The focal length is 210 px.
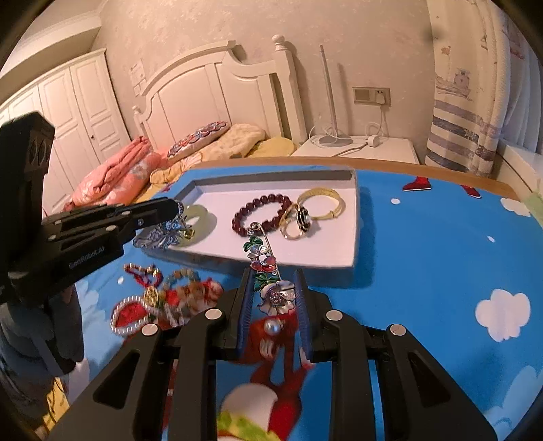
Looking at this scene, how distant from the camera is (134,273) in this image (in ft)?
0.822

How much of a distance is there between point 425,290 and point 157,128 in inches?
76.18

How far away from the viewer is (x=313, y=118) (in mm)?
965

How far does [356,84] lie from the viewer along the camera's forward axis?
29.40 inches

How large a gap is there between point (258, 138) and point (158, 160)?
0.656 m

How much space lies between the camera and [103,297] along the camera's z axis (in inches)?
8.75

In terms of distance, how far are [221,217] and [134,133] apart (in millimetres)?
2218

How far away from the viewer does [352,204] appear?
10.19 inches

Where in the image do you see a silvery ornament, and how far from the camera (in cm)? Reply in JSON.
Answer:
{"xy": [163, 234], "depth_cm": 17.7}

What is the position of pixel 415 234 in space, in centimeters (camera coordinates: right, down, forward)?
(16.1, 1.1, 19.6)

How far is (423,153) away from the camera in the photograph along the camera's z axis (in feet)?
2.561

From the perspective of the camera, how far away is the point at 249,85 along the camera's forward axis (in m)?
0.929

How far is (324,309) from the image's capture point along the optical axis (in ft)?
0.263

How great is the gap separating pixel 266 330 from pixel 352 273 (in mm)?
83

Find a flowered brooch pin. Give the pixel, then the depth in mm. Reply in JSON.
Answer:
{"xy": [263, 260], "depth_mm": 132}

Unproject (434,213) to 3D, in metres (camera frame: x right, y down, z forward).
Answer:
(0.207, -0.014, 0.210)

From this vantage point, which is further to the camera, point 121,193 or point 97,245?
point 121,193

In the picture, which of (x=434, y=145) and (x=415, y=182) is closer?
(x=415, y=182)

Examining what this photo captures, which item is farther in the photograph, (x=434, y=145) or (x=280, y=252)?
(x=434, y=145)
